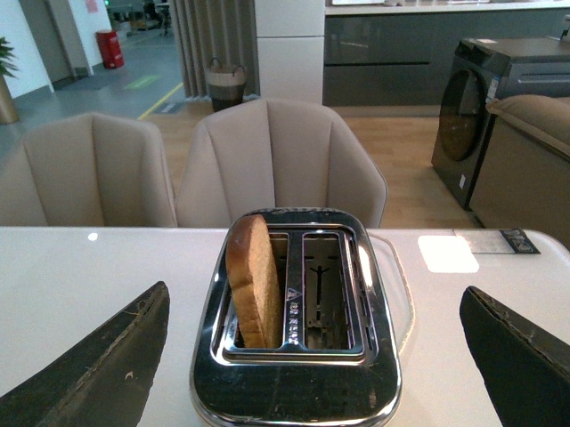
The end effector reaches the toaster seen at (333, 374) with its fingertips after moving 2.4 cm right, 14.2 cm down and 7.8 cm forward.
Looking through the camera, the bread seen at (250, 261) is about 27.7 cm away.
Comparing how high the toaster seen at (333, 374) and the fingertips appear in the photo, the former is lower.
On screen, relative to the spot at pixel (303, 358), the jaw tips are higher.
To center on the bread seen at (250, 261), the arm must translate left.
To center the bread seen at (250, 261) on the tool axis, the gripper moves 3.5 cm left and 9.9 cm down.
